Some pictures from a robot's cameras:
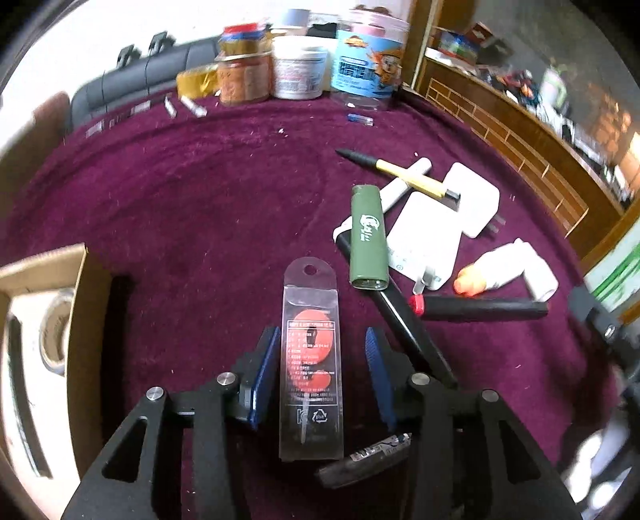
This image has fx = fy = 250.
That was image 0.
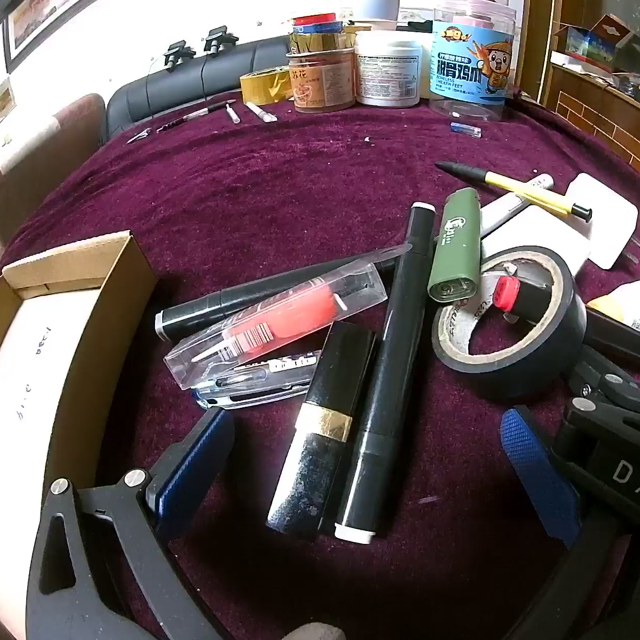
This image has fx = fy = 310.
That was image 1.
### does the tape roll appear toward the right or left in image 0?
Left

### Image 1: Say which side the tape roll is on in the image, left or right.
Right

